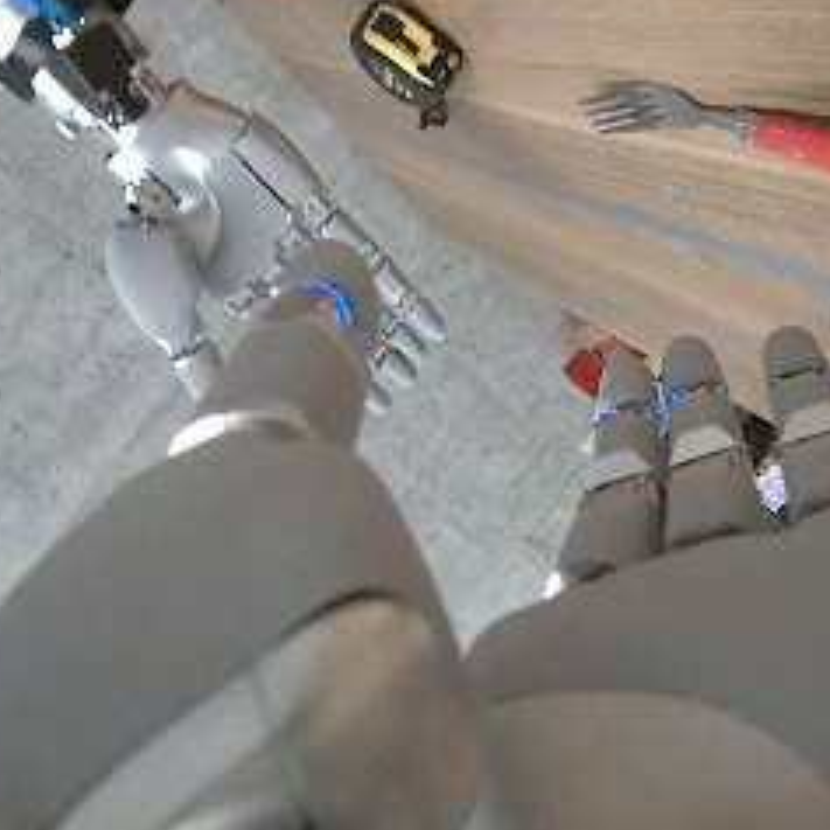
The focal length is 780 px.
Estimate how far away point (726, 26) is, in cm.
27.4
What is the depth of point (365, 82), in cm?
69.9
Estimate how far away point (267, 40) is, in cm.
83.5
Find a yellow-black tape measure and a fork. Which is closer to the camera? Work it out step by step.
Yellow-black tape measure: at (404, 43), depth ~ 45.9 cm
Fork: at (807, 138), depth ~ 27.6 cm
Comparison: 27.6 < 45.9
Answer: fork
